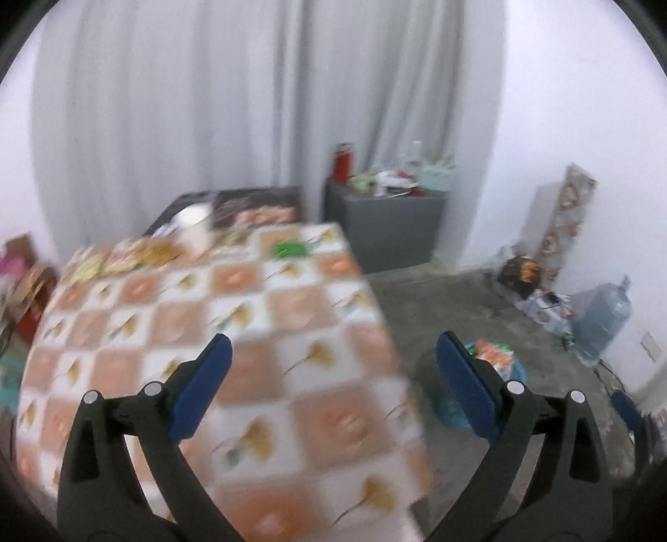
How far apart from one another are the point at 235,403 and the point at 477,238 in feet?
4.687

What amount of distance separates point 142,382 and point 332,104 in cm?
120.9

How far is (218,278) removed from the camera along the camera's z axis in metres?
0.437

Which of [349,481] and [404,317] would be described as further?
[404,317]

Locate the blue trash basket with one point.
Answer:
(507, 375)

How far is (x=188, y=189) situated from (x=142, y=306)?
0.906 meters

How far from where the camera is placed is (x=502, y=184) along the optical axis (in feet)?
3.699

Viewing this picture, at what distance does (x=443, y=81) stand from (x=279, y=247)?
55.08 inches

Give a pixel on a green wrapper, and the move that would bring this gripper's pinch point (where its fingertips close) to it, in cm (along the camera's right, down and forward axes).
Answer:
(290, 249), offset (-9.1, -6.9, 39.8)

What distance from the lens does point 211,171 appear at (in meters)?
1.054

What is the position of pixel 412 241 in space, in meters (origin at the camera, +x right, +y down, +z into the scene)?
(0.408, -0.129, 1.282)

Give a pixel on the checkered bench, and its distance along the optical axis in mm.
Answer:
(250, 372), 290 mm

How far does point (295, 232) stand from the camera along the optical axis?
58.3cm

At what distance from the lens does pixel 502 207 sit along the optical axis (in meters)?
1.218

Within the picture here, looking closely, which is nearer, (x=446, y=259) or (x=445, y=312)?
(x=445, y=312)

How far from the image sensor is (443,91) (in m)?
1.132

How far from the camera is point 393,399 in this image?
0.274 m

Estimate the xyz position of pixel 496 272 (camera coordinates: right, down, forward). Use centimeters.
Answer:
(102.3, 4.1, 138.4)

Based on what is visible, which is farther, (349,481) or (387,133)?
(387,133)

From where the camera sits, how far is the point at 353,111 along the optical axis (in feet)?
3.710
